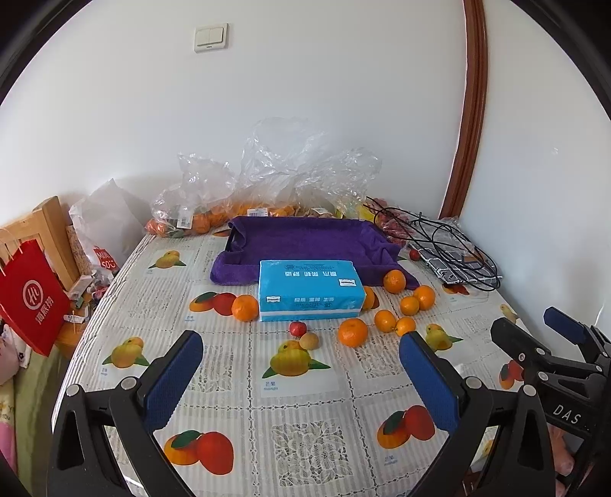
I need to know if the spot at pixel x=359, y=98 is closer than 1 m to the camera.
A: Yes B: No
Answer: A
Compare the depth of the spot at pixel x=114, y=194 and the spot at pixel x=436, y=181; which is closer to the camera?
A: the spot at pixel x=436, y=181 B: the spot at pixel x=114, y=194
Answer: B
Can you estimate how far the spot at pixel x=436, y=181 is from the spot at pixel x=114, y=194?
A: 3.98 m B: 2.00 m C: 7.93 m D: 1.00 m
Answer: D
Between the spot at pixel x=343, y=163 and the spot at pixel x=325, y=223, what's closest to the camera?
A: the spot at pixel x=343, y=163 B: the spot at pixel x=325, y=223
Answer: A
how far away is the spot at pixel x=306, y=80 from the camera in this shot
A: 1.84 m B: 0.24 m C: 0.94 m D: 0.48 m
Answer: D
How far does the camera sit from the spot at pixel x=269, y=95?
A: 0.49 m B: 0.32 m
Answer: A
